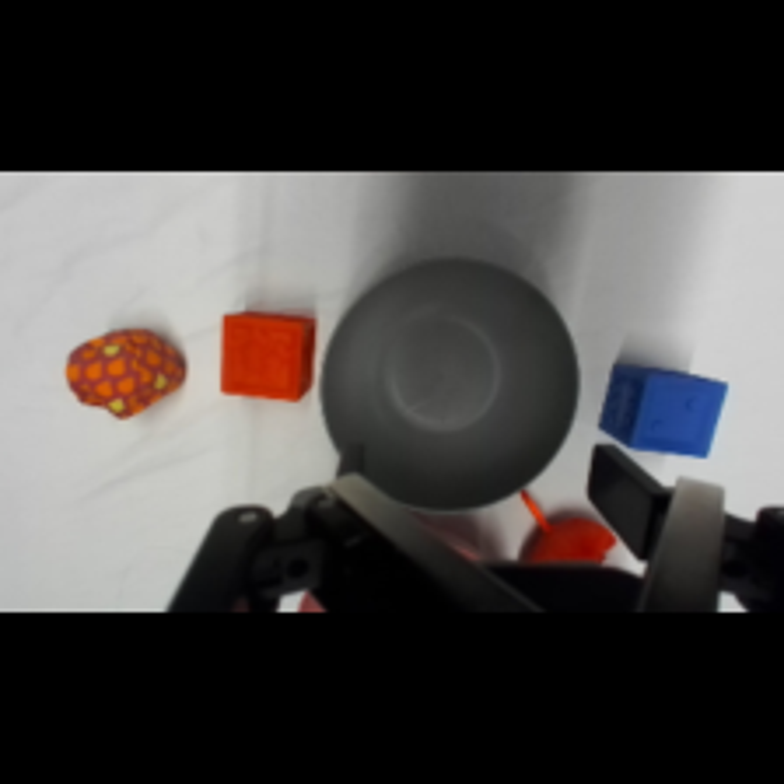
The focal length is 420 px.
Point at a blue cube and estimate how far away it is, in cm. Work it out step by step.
Pixel: (663, 411)
Endpoints: (654, 450), (670, 371)
Size in pixels = sqrt((670 - 654)**2 + (450 - 371)**2) = 81 px
Actual size ~ 5.6 cm
Depth = focal length * actual size / size in pixels = 420 * 5.6 / 81 = 29.0 cm
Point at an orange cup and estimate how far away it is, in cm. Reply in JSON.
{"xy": [568, 533], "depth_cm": 33.4}
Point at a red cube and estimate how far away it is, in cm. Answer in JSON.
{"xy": [267, 355], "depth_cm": 28.9}
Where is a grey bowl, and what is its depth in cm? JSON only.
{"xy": [449, 383], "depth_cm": 33.8}
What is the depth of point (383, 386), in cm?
33.7
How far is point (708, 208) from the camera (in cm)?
31.3
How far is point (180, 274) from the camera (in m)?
0.328
